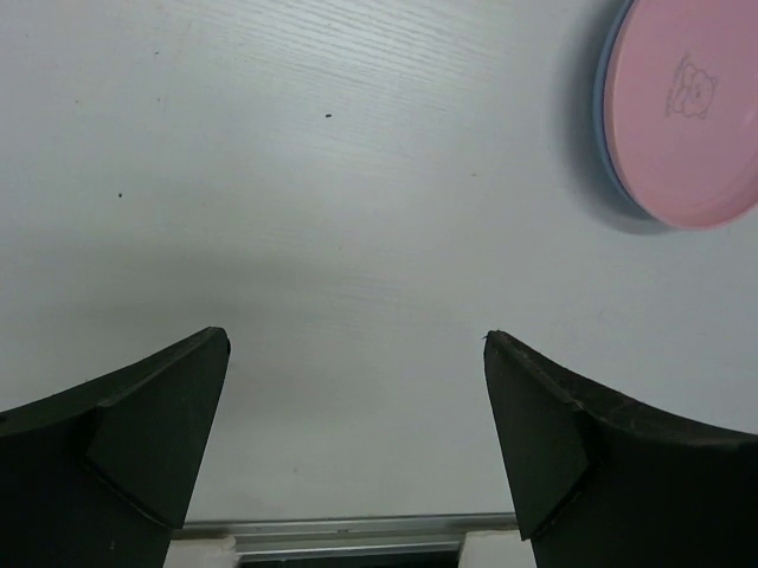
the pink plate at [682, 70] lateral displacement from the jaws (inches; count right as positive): +9
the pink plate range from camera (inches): 13
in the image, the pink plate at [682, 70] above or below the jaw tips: above
